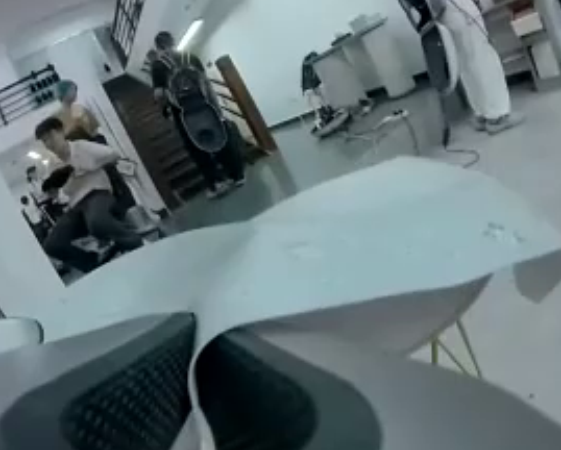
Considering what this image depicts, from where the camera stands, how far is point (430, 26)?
1732 mm

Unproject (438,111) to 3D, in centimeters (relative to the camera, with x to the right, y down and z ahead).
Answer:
(131.3, -85.5, 242.1)

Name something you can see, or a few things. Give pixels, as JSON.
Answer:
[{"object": "table leg", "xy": [468, 348]}, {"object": "cloth", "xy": [357, 244]}]

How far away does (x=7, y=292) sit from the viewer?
0.942m

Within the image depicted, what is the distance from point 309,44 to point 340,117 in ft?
5.185

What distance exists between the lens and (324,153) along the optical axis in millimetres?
2550

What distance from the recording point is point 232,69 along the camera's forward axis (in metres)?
3.392

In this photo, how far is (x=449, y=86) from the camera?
188.0cm

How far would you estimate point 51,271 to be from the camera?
3.709 feet

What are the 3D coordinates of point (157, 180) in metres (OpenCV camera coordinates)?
(-1.276, -0.448, 3.103)

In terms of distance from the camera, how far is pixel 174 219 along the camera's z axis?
2889 mm

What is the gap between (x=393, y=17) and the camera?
2883 mm
